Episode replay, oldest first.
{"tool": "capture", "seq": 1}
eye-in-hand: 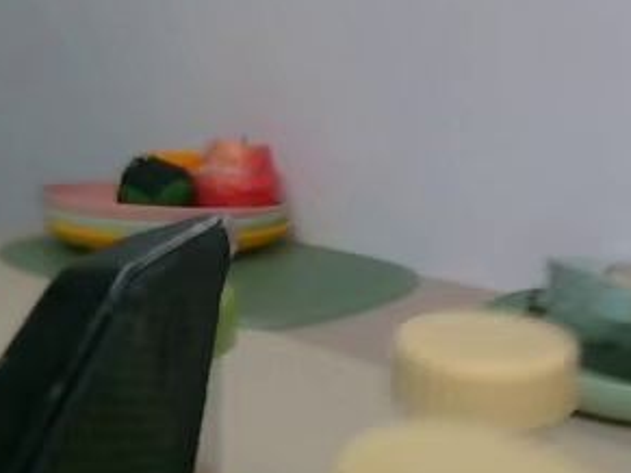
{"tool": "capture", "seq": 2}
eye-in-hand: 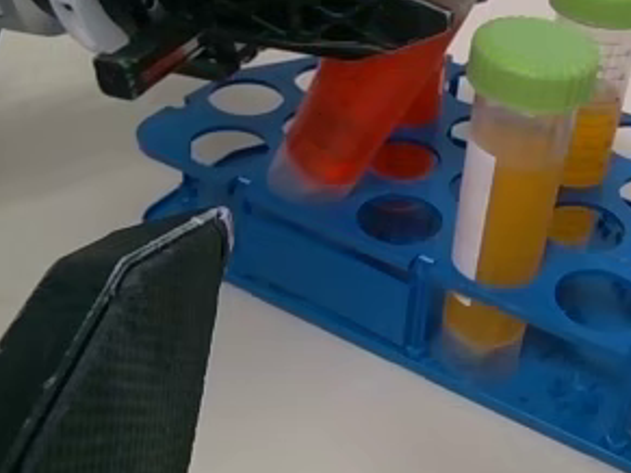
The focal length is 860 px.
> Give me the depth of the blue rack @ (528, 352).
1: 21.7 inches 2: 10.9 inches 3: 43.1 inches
2
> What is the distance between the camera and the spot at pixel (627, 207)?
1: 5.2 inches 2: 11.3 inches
2
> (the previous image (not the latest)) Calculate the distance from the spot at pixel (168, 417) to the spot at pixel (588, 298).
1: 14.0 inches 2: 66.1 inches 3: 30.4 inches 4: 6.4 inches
1
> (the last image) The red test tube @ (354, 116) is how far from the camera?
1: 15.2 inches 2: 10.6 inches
2
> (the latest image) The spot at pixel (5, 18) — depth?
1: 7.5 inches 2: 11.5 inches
2
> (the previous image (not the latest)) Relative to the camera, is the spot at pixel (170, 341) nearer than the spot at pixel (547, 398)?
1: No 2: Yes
2
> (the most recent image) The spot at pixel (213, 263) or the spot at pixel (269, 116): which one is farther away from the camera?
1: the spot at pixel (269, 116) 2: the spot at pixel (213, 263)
1
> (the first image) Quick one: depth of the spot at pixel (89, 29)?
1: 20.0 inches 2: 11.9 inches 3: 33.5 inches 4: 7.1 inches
3
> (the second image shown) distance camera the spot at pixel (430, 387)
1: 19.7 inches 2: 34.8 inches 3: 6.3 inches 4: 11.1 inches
4
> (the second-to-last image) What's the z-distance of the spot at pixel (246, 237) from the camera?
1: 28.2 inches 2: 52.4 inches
1
